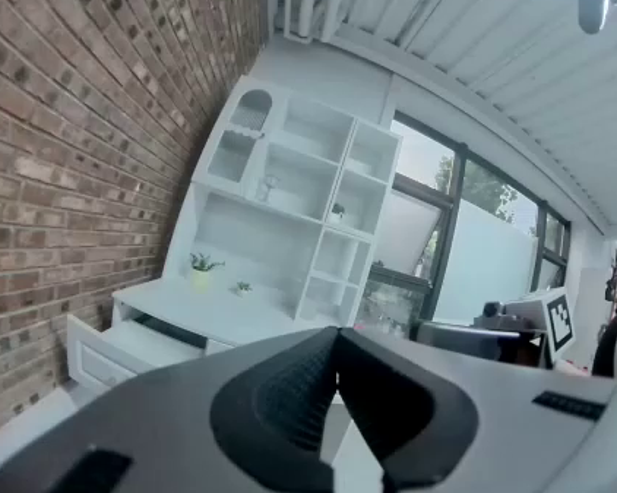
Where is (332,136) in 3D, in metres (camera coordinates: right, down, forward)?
(0.149, -0.718, 1.331)

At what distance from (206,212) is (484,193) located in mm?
2686

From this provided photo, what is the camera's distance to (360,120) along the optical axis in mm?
1091

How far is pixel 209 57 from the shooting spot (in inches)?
32.64

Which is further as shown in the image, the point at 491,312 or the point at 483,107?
the point at 483,107

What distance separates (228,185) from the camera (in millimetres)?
1026

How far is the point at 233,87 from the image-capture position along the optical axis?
121.6cm

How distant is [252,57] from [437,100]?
1.598 metres

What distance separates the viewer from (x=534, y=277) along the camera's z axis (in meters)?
2.120

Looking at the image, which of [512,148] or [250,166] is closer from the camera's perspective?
[250,166]

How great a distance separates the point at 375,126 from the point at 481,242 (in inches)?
72.60

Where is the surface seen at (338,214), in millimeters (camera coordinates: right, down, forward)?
(172, -185, 1251)

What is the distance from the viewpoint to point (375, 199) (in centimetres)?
124.4

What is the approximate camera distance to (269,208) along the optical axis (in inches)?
44.19

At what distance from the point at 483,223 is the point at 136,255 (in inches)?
114.87

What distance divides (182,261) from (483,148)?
291.4 cm

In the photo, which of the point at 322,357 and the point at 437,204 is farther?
the point at 437,204

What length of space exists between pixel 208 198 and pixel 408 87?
1823mm

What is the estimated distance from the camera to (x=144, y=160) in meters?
0.770

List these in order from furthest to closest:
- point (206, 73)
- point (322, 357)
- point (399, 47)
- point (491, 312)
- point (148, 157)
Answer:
point (399, 47) → point (206, 73) → point (148, 157) → point (491, 312) → point (322, 357)

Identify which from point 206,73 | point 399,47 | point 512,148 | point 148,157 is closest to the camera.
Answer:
point 148,157

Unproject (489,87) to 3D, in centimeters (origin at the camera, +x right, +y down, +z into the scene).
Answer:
(159.3, -140.8, 128.5)

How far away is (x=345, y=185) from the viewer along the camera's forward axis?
1300 mm
